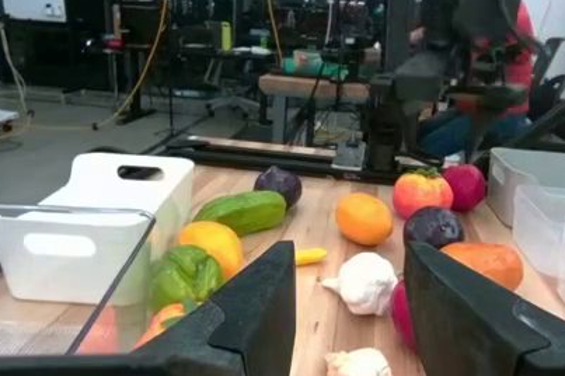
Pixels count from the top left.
If they were exactly equal in size, which would fill less of the frame: the produce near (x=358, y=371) or the orange fruit near (x=365, y=218)?
Answer:
the orange fruit
A shout from the camera bounces off each object. Which of the orange fruit near (x=365, y=218) or the produce sends its echo back quicker?
Answer:
the produce
